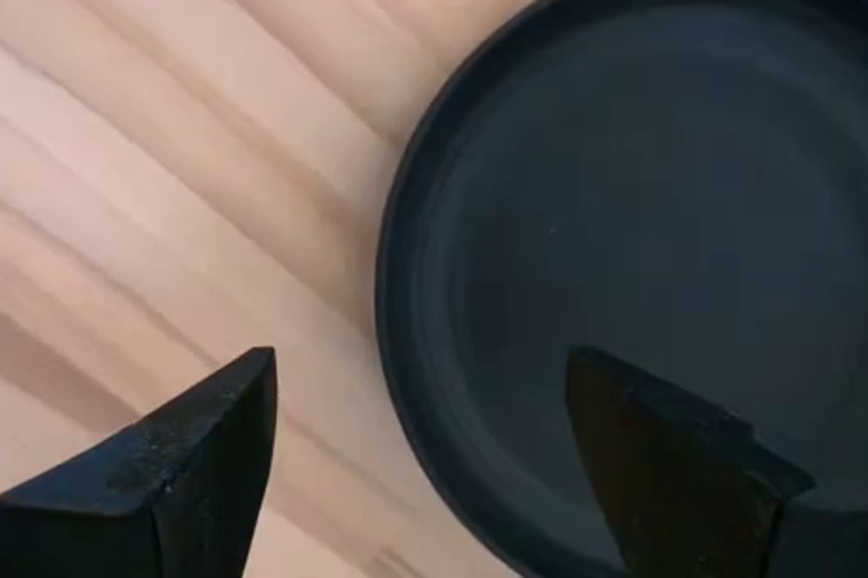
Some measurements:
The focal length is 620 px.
measured fingertip distance to the dark plate at (679, 260) (cm): 13.6
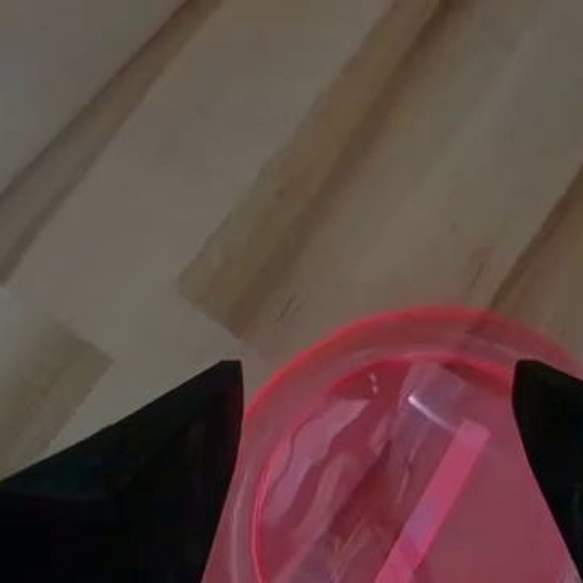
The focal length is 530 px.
measured fingertip distance to the red plate at (392, 460) (cm): 8.2
